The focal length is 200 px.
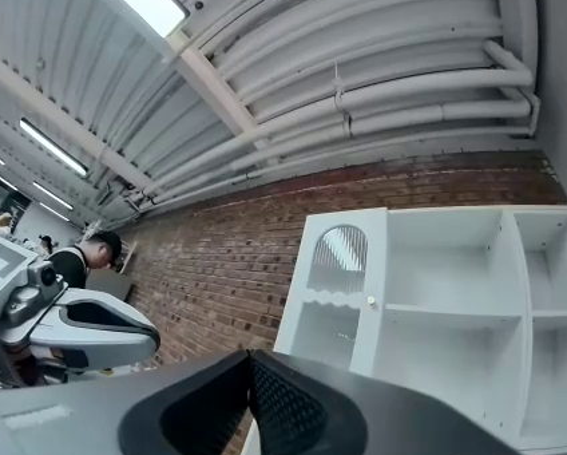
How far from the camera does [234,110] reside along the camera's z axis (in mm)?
1363

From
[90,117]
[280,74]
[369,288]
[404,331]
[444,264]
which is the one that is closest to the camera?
[369,288]

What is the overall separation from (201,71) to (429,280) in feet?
5.503

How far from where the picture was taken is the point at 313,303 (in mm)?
606

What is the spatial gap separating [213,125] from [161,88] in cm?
54.9

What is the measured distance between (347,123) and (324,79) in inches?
16.76

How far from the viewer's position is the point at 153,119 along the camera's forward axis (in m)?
1.666

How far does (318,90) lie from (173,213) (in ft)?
6.861

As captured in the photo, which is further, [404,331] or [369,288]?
[404,331]

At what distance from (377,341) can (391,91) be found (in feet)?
3.336

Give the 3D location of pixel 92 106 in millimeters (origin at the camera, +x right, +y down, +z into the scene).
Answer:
(-1973, -1416, 1491)

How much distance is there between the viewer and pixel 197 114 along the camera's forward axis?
158.7 cm

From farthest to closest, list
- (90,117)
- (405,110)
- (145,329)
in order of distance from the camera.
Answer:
(90,117)
(405,110)
(145,329)

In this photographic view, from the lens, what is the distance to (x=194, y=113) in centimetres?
157.8

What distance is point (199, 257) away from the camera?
5.080 ft

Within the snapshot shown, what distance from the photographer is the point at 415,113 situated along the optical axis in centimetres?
87.6

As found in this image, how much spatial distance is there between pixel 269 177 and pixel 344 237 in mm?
1068

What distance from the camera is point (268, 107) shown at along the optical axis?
1.457 m

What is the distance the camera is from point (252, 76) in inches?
49.81

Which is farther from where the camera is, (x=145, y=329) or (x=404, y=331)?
(x=404, y=331)

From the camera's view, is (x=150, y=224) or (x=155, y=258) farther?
(x=150, y=224)

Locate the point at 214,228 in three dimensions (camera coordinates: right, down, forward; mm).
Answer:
(-589, -3, 1675)

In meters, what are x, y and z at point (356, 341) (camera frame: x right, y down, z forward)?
(0.202, 0.296, 0.477)
